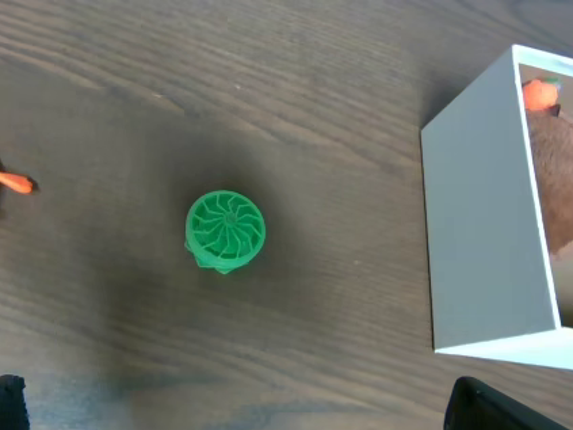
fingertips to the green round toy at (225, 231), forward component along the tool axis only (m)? 0.184 meters
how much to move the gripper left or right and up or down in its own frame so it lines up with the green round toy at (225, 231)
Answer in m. 0.003 meters to the left, 0.043 meters down
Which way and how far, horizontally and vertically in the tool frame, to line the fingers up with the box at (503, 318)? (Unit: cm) 15.8 centimeters to the right, 7.7 centimeters down
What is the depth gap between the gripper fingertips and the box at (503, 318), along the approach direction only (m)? 0.138 meters
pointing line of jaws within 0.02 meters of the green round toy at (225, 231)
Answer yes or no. no
